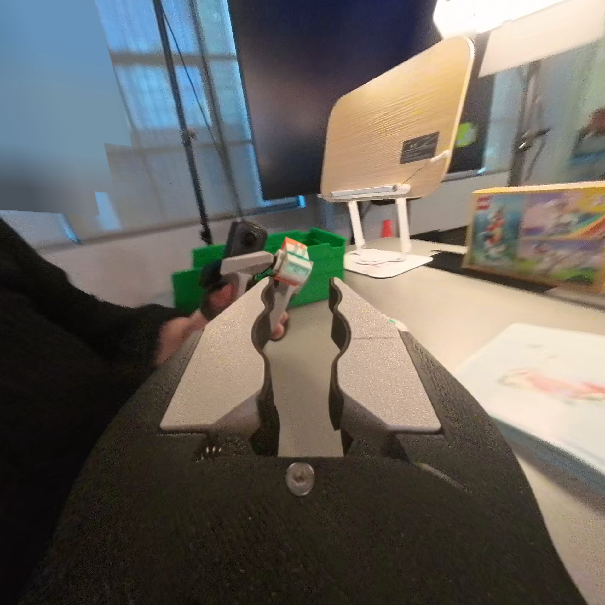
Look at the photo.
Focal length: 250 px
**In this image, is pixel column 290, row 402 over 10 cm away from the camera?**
yes

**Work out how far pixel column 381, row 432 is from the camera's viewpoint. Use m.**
0.063 m

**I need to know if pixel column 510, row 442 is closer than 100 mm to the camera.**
no

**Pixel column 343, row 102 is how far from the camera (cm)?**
60.3 cm

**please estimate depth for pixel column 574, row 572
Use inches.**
4.8 in

